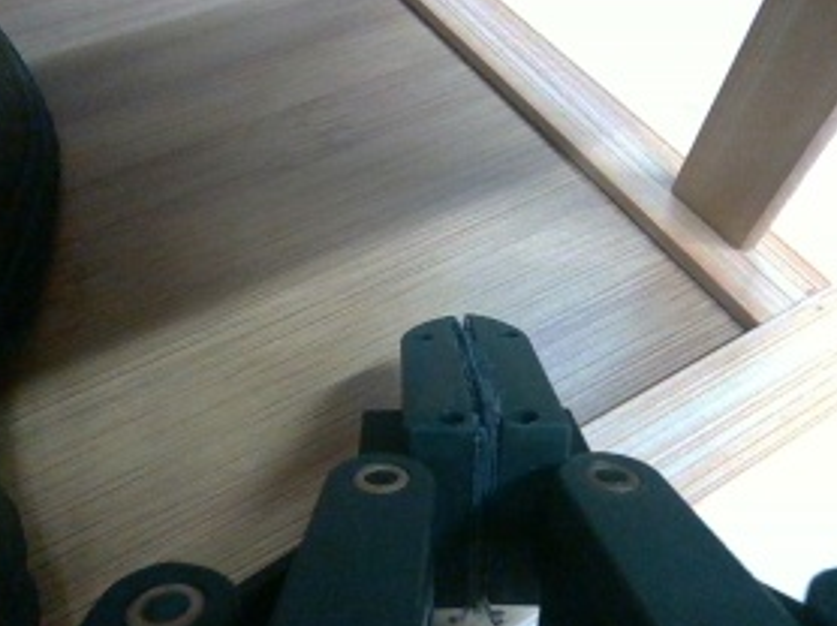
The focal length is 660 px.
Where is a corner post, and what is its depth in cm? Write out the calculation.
Position in the image: (796, 97)
Edge pixels: (738, 55), (836, 125)
Size in the image = √((836 − 738)² + (125 − 55)²) = 120 px
True size ≈ 2.0 cm
Distance = focal length × true size ÷ size in the image = 660 × 2.0 ÷ 120 = 11.0 cm
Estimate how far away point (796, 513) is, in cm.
10.9
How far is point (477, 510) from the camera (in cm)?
7.7
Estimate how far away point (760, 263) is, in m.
0.128
